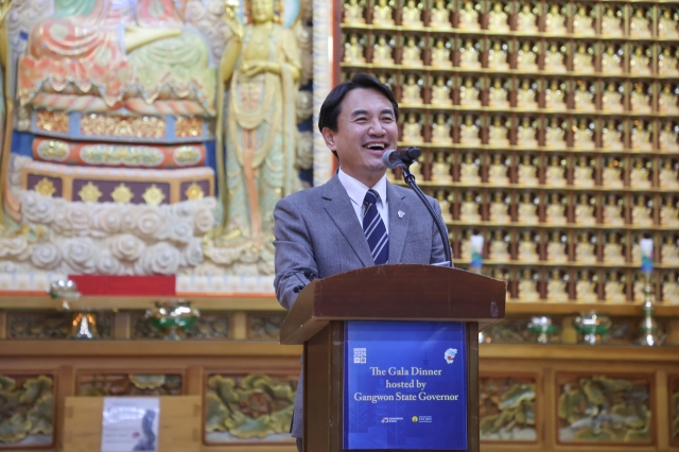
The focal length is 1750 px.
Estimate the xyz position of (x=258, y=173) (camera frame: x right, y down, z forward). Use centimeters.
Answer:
(-46, -30, 982)

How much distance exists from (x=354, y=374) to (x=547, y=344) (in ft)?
20.3

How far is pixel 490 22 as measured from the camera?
10.5m

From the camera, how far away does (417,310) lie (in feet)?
10.1

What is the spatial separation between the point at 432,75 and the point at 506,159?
0.67 metres

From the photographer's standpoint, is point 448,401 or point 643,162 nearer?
point 448,401

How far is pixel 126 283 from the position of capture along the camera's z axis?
30.9 ft

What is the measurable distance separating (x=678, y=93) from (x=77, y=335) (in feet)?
13.5

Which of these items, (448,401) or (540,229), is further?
(540,229)

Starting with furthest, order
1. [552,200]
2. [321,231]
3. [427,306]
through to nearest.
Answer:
1. [552,200]
2. [321,231]
3. [427,306]

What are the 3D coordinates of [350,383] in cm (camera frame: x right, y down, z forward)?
(2, 27, 304)

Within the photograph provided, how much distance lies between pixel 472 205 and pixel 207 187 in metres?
1.60

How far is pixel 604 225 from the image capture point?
34.3 ft

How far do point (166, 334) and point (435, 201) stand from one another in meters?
4.96

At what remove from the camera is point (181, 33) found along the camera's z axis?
989cm

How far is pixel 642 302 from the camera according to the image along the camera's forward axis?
10111 mm

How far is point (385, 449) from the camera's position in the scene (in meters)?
3.02

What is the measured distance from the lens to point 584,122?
1058 centimetres

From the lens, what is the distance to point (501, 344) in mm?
9039

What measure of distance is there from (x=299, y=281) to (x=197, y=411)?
185 inches

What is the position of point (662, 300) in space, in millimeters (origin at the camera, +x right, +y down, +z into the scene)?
(1921, 445, 10384)

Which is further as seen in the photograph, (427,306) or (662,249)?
(662,249)

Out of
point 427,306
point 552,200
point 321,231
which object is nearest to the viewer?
point 427,306
